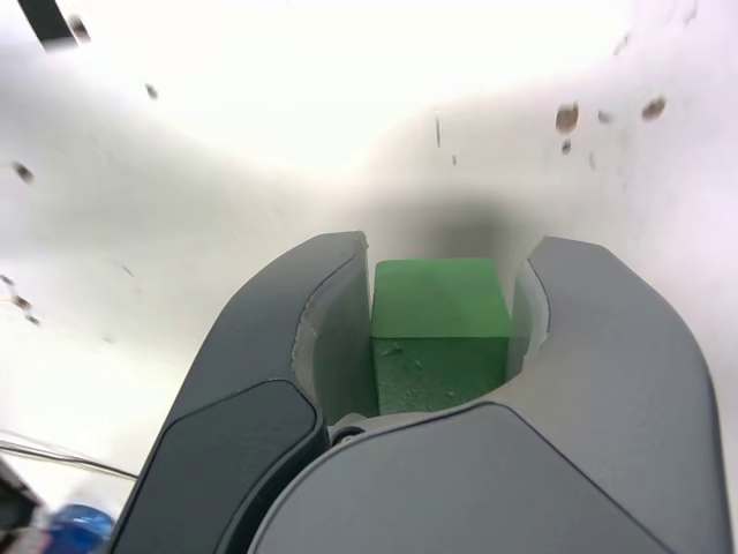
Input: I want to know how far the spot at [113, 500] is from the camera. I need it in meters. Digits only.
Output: 0.490
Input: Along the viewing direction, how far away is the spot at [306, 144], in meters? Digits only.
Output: 0.247
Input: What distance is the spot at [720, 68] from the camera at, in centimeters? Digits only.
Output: 20.5
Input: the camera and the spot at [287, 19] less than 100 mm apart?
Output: No
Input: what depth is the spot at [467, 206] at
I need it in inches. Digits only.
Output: 10.1
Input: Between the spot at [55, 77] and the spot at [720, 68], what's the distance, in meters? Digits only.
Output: 0.333
